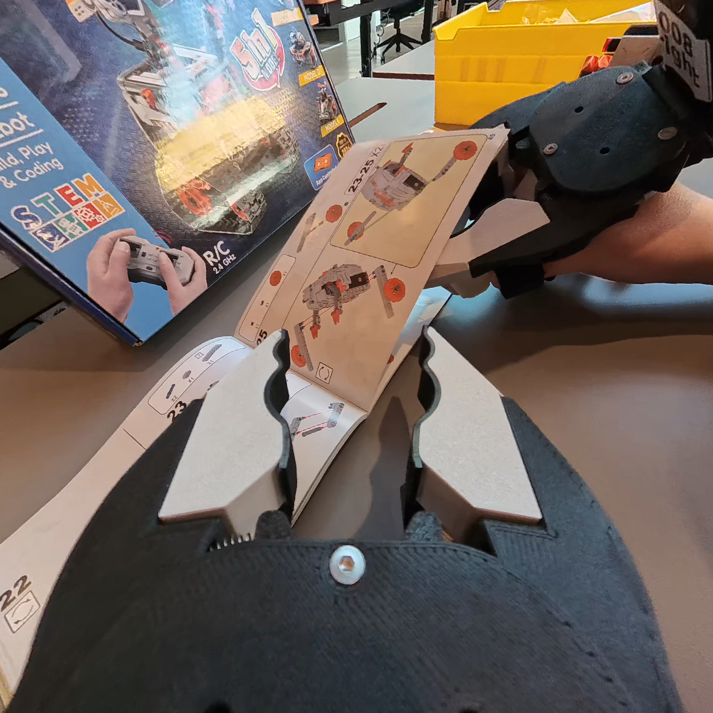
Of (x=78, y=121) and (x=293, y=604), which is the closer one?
(x=293, y=604)

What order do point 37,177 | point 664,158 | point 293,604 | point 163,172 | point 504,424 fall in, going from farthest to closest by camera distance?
1. point 163,172
2. point 37,177
3. point 664,158
4. point 504,424
5. point 293,604

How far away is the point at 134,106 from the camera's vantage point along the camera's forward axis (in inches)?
7.52

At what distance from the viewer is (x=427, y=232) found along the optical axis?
0.564 ft

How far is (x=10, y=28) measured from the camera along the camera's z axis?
5.94 inches

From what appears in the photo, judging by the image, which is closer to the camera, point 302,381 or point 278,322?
point 302,381

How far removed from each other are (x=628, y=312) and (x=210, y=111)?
342 mm

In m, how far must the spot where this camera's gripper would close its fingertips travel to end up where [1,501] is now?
0.225

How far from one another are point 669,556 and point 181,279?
317 mm

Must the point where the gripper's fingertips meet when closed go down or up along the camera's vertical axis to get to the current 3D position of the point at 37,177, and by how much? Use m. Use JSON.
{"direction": "up", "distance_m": 0.083}

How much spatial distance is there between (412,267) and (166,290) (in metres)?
0.172

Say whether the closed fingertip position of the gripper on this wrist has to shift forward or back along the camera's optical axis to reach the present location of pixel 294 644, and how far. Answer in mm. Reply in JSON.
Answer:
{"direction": "back", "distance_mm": 111}

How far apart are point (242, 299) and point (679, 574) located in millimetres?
305

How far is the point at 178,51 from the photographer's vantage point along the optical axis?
206 mm

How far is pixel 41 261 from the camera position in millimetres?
166

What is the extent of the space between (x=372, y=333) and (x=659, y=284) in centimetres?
23.2

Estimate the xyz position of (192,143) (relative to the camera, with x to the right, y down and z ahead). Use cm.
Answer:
(-11.9, -15.4, 21.7)

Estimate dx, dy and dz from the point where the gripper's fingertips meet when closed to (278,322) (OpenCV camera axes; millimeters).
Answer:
(-55, -10, 60)

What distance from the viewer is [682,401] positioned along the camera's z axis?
0.173 m

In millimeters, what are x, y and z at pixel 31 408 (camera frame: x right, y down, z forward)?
(-226, 36, 208)

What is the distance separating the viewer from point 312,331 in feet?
0.651

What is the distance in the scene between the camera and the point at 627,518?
0.465 ft

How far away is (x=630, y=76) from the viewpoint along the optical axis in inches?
5.56

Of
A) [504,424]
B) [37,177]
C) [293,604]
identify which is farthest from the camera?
[37,177]

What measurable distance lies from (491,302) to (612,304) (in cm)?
8.5

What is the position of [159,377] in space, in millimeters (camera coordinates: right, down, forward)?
(-142, 15, 215)
